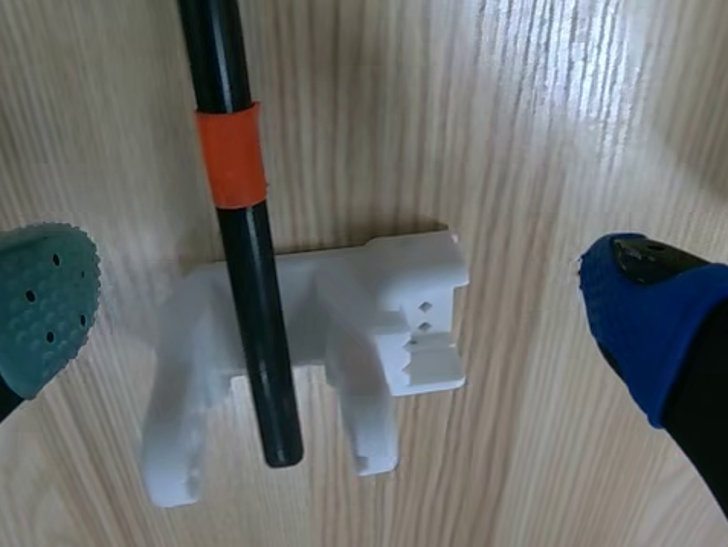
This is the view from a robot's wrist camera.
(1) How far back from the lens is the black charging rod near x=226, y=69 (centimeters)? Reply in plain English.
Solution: Relative to the camera, the black charging rod near x=226, y=69 sits at a depth of 11.6 cm.
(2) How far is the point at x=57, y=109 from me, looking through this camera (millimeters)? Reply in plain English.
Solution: Along the camera's viewing axis, the point at x=57, y=109 is 143 mm out.
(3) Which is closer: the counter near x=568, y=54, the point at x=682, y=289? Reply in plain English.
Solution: Between the counter near x=568, y=54 and the point at x=682, y=289, the one that comes first in depth is the point at x=682, y=289.
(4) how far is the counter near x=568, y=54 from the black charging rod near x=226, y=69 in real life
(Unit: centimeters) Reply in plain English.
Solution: The real-world distance between the black charging rod near x=226, y=69 and the counter near x=568, y=54 is approximately 9.0 cm.
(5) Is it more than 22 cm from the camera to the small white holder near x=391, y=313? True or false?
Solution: false
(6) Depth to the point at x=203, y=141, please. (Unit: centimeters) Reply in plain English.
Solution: The z-distance from the camera to the point at x=203, y=141 is 12.4 cm.
